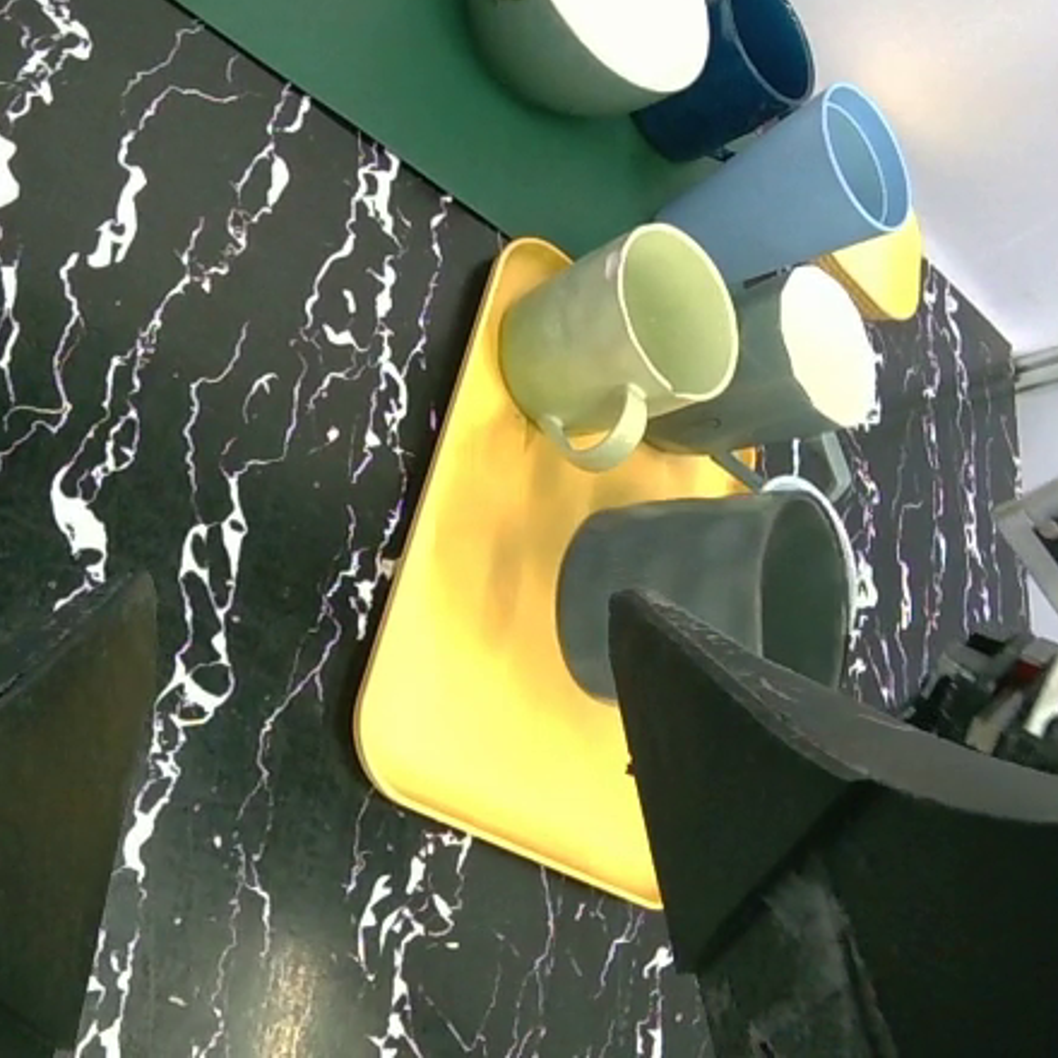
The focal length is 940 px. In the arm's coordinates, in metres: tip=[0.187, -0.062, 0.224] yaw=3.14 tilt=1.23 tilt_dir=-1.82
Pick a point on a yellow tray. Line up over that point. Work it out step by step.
Yellow tray: at (479, 734)
Where the gripper would land: (32, 691)
Error right in the image ≈ 0.197 m
Error up in the image ≈ -0.009 m
Image right, in the arm's axes = (cos(yaw), sin(yaw)) = (cos(3.14), sin(3.14)) = (-1.000, 0.002)
Image up, in the arm's axes = (-sin(yaw), cos(yaw)) = (-0.002, -1.000)
Move = error right · image right + error up · image up = 0.197 · (-1.000, 0.002) + (-0.009) · (-0.002, -1.000) = (-0.197, 0.009) m
New position = tip + move = (0.187, -0.062) + (-0.197, 0.009) = (-0.010, -0.053) m
Length of the move = √((-0.197)² + 0.009²) = 0.197 m
Lined up before moving (within 0.02 m)? 0.197 ≥ 0.02, so no
